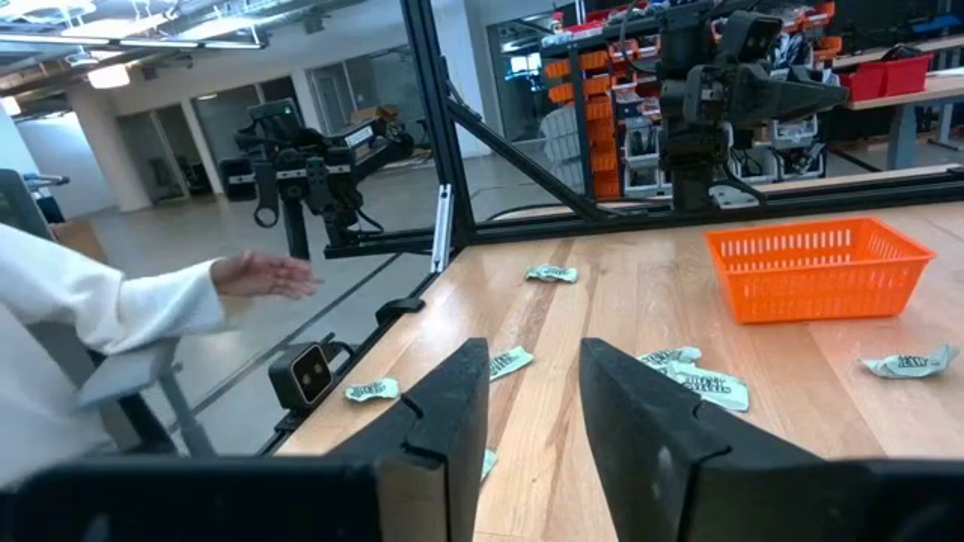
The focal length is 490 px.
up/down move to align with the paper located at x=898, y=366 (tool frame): 0.122 m down
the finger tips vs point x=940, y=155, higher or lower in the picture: lower
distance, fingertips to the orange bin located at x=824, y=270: 0.383 m
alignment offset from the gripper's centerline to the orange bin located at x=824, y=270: 0.261 m right, 0.078 m down
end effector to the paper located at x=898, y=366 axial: 0.196 m
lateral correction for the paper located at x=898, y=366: right
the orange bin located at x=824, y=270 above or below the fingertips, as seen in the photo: above
